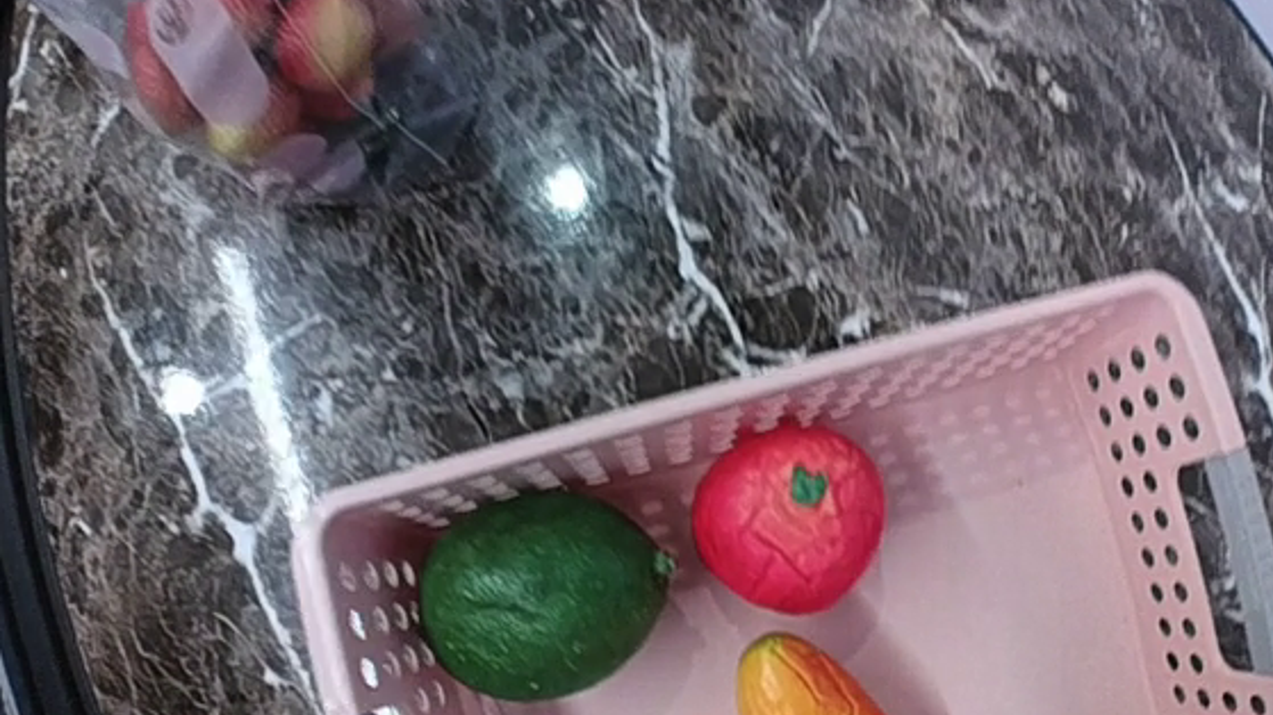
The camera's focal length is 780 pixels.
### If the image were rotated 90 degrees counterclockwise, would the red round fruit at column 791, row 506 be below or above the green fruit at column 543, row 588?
Above.

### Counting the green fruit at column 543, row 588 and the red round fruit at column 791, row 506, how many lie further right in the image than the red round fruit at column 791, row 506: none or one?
None.

